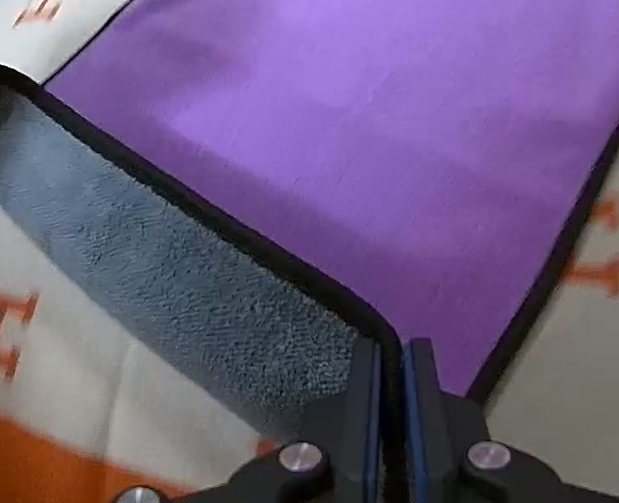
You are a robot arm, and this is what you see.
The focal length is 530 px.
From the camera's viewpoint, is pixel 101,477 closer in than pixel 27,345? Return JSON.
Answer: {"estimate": true}
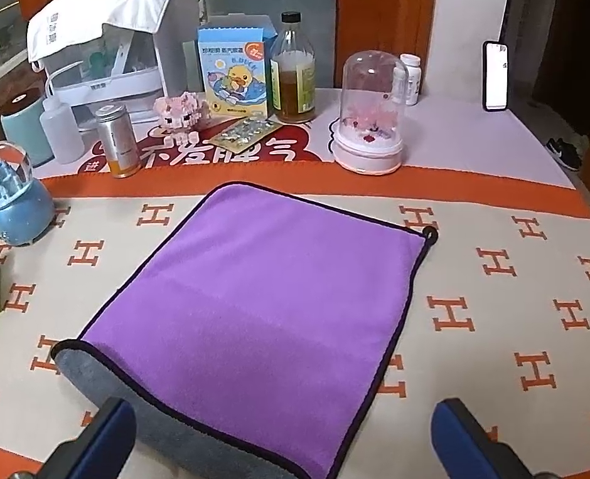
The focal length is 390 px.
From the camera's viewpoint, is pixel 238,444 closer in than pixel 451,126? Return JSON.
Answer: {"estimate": true}
